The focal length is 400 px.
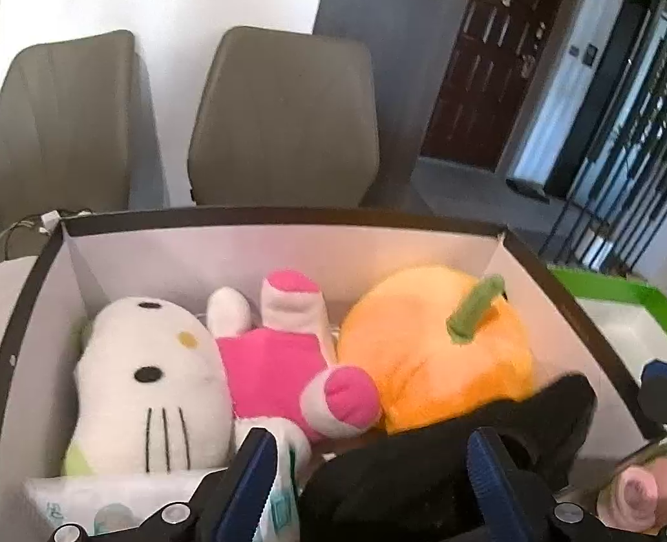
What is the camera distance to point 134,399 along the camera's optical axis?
0.159 meters

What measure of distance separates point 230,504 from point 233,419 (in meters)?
0.117

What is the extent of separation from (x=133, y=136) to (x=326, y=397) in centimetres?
104.2

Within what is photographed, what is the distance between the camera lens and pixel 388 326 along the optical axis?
24.3 centimetres

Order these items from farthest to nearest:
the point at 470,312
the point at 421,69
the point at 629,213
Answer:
the point at 629,213
the point at 421,69
the point at 470,312

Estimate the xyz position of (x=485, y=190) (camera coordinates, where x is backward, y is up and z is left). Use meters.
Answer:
(-2.713, 0.612, -1.081)

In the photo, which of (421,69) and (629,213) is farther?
(629,213)

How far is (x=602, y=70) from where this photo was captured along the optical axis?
7.446 ft

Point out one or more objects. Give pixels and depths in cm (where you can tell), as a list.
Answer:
- black-rimmed box [13, 356]
- white cat plush [152, 382]: 16.7 cm
- orange pumpkin plush [430, 350]: 22.6 cm
- pink-and-white plush [287, 369]: 21.7 cm

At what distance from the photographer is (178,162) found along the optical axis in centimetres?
103.7

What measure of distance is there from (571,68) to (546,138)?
2.116ft

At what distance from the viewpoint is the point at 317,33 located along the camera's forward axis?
2.950 feet

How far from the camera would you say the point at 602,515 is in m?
0.181

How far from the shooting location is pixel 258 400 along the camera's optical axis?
0.198 meters

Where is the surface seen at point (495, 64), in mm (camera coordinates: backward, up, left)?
(-2496, 1582, -1132)

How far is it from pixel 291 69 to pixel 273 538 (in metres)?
0.967

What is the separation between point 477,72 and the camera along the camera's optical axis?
8.305 ft

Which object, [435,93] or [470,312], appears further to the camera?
[435,93]
